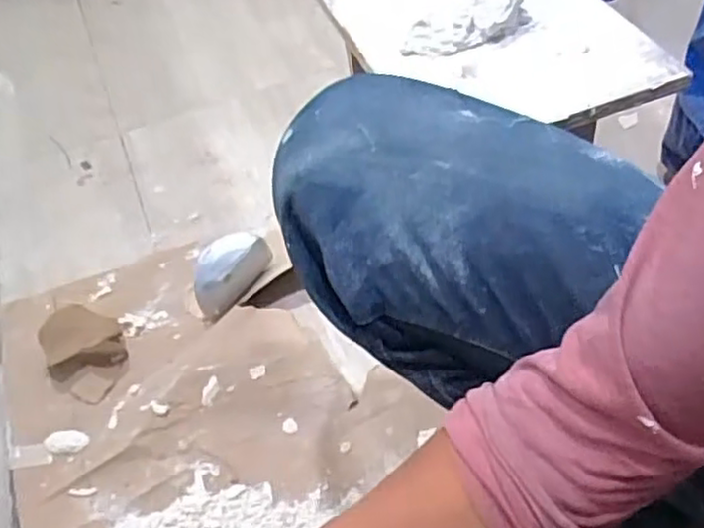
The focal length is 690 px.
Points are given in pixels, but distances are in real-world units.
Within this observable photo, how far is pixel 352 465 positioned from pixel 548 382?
41.8 cm

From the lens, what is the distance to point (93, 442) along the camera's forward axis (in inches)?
31.03

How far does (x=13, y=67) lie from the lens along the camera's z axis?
1.31 metres

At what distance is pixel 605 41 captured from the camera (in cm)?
70.1

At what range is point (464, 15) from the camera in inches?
29.03

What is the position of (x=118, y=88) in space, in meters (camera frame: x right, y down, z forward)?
(-0.407, -0.311, 1.292)

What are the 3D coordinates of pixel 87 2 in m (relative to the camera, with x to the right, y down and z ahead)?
(-0.516, -0.519, 1.455)

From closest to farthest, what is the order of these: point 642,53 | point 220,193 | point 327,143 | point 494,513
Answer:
point 494,513 < point 327,143 < point 642,53 < point 220,193

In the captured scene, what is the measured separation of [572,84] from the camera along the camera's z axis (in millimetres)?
670

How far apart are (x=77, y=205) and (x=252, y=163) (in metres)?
0.26

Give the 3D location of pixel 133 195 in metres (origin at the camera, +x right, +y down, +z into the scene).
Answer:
(-0.316, -0.100, 1.067)

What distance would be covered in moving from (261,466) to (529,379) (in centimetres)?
45.3

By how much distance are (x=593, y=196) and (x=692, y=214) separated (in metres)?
0.12

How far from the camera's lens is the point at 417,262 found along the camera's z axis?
38.0 cm

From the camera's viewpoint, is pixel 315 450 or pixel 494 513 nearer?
pixel 494 513

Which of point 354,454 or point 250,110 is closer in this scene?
point 354,454

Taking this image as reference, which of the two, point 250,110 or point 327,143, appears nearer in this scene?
point 327,143

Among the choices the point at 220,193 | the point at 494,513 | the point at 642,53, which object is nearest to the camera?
the point at 494,513

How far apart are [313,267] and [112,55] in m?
1.07

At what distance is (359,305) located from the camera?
39.4cm

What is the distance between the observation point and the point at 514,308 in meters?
0.38

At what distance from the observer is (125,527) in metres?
0.72

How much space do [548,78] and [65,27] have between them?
100.0 cm
